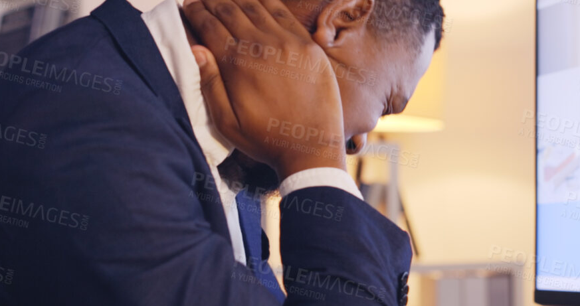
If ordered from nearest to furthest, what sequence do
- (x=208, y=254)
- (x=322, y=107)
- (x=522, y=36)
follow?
(x=208, y=254) < (x=322, y=107) < (x=522, y=36)

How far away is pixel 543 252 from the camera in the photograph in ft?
3.97

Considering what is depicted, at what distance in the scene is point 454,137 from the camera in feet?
10.7

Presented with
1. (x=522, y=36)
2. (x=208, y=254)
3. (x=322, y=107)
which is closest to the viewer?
(x=208, y=254)

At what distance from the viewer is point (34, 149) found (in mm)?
716

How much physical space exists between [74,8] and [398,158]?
1.25 metres

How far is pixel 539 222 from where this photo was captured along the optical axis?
1.23 metres

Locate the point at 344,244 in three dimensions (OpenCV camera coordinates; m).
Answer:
(0.05, 0.08, 0.76)

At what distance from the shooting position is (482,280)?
2.70 metres

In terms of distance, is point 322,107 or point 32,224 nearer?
point 32,224

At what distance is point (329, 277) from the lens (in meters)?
0.75

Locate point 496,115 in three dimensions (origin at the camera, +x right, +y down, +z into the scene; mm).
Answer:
(753, -138, 3070)

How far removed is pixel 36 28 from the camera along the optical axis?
259 centimetres

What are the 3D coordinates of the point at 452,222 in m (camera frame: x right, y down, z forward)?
(0.62, 0.27, 3.25)

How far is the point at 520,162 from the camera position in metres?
2.94

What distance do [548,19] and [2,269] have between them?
33.4 inches

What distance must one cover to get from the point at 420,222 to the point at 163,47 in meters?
2.62

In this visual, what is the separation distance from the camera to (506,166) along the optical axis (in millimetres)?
3011

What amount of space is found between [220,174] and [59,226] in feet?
0.91

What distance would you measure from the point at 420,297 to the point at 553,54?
1.82m

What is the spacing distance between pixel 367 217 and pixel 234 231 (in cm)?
20

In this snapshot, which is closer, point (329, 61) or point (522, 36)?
point (329, 61)

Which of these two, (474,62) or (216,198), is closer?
(216,198)
